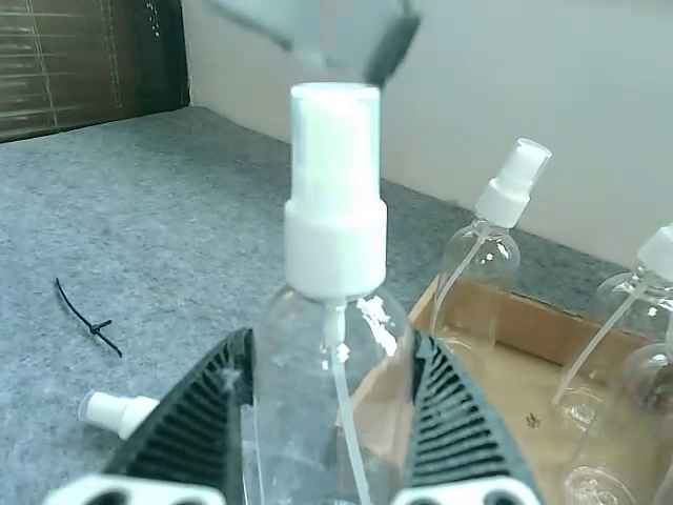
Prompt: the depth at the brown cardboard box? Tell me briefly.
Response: Roughly 298 mm.

